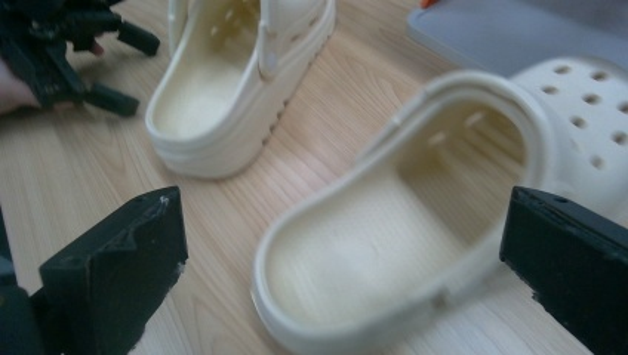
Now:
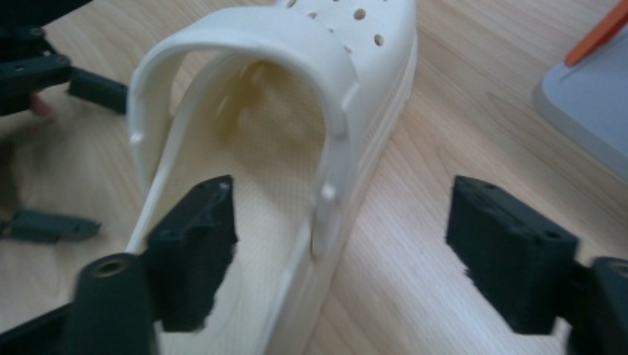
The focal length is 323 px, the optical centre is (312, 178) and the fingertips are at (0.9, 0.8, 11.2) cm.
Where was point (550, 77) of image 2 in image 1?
[411, 15]
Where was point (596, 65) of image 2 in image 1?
[438, 8]
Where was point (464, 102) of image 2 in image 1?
[364, 34]
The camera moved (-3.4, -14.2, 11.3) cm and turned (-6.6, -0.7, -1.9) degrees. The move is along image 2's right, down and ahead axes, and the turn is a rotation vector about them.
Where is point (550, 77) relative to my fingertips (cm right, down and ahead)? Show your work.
Same point in image 1: (411, 15)
Lens distortion: small
Without the rotation = (411, 15) rotated by (6.6, 0.7, 1.9) degrees = (429, -32)
Parallax in x = 429 - 550 = -121 px
Pixels from centre = 429 - 312 = 117 px
Depth = (focal length * move right - pixels from centre * move ahead) / parallax = (323 * (-3.4) - 117 * 11.3) / (-121) = (-1098.2 - 1322.1) / (-121) = -2420.3 / (-121) = 20.0 cm
Right of the camera ~ 14.9 cm
Down from the camera ~ -6.3 cm
Offset = (right, down, depth) - fingertips = (14.9, -6.3, 20.0) - (0.9, 0.8, 11.2) = (14.0, -7.1, 8.8) cm
Between the fingers? no
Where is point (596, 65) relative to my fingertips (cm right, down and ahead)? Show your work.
Same point in image 1: (438, 8)
Lens distortion: small
Without the rotation = (438, 8) rotated by (6.6, 0.7, 1.9) degrees = (458, -39)
Parallax in x = 458 - 596 = -138 px
Pixels from centre = 458 - 312 = 146 px
Depth = (focal length * move right - pixels from centre * move ahead) / parallax = (323 * (-3.4) - 146 * 11.3) / (-138) = (-1098.2 - 1649.8) / (-138) = -2748 / (-138) = 19.9 cm
Right of the camera ~ 17.7 cm
Down from the camera ~ -7.0 cm
Offset = (right, down, depth) - fingertips = (17.7, -7.0, 19.9) - (0.9, 0.8, 11.2) = (16.8, -7.8, 8.7) cm
Between the fingers? no
